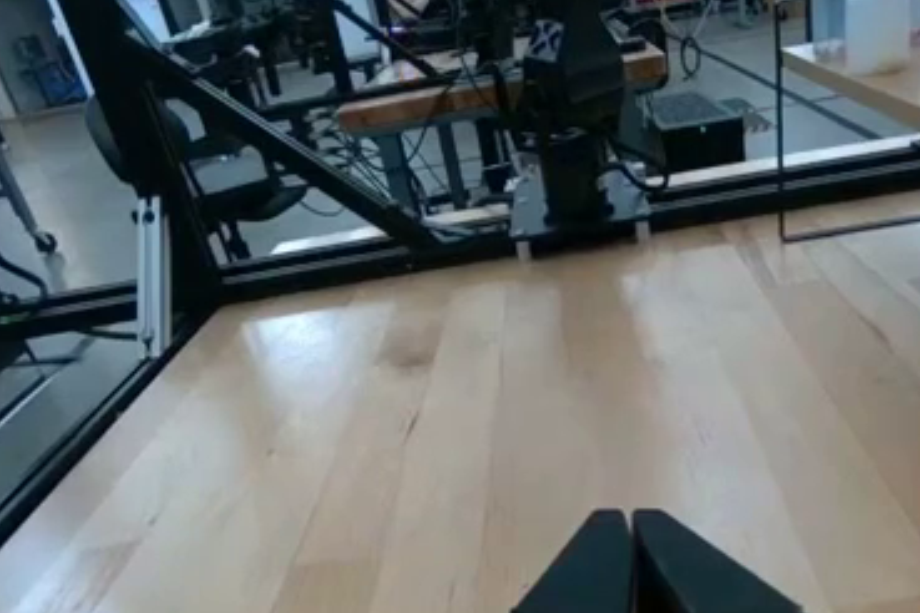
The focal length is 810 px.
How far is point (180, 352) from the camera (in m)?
0.67
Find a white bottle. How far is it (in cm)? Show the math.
Pixel: (876, 16)
Edge pixels: (846, 21), (908, 21)
Apparent span = 908 - 846 = 62 px
Physical span ≈ 3.3 cm
Depth = focal length × physical span / apparent span = 810 × 3.3 / 62 = 43.1 cm
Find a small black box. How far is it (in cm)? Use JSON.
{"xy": [699, 128], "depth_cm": 220.9}
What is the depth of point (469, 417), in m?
0.49
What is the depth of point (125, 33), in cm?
63.5
